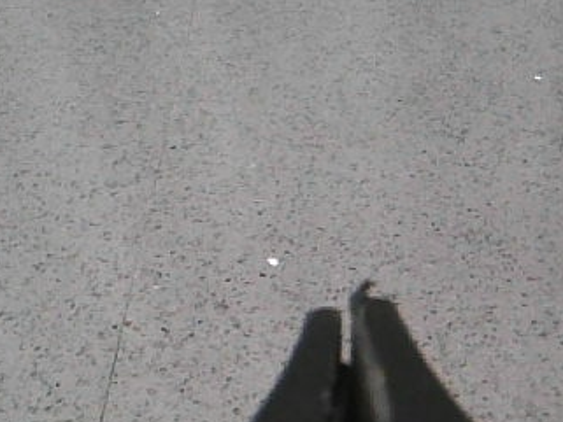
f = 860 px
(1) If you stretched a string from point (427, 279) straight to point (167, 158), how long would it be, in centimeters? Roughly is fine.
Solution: 16 cm.
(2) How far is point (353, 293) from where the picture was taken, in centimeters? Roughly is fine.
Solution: 39 cm.
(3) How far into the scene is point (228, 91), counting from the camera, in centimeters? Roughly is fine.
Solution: 52 cm.
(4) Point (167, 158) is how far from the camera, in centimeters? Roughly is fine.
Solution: 47 cm.
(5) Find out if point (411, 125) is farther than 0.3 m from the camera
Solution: Yes.
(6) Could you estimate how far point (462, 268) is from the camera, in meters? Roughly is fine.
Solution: 0.39 m.
